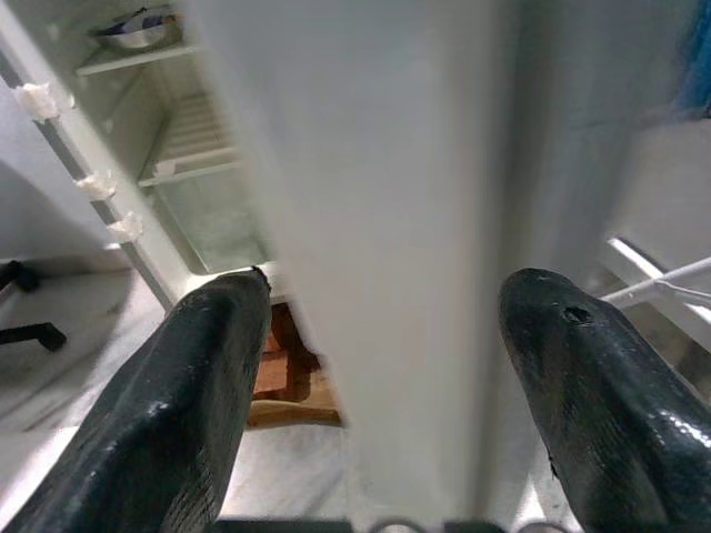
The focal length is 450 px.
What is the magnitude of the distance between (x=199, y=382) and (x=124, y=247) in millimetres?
728

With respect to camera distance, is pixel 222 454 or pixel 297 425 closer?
pixel 222 454

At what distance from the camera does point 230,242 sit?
0.85 meters

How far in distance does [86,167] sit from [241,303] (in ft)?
2.13

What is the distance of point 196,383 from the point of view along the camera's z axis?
63mm

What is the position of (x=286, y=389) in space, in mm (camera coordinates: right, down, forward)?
(-146, 245, 900)

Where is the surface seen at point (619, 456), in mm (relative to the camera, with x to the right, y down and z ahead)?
(35, 26, 60)

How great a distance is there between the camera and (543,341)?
8.0 cm

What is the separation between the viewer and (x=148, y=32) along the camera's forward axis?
0.59 meters

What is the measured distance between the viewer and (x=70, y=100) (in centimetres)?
59.1

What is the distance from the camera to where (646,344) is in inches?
2.61

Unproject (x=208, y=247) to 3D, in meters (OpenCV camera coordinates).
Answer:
(-0.285, -0.038, 0.849)

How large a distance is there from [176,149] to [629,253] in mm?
699

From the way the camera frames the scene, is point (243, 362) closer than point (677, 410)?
No

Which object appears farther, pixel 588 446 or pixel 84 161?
pixel 84 161

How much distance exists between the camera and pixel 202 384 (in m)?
0.06

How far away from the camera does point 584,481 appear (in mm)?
67

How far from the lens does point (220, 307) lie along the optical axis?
7.8 centimetres

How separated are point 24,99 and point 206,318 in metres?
0.62

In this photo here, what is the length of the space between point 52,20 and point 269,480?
807 mm

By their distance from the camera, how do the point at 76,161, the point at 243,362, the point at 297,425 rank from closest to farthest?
1. the point at 243,362
2. the point at 76,161
3. the point at 297,425

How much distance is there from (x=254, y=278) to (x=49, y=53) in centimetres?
65.8

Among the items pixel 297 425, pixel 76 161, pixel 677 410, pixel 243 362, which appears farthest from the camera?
pixel 297 425
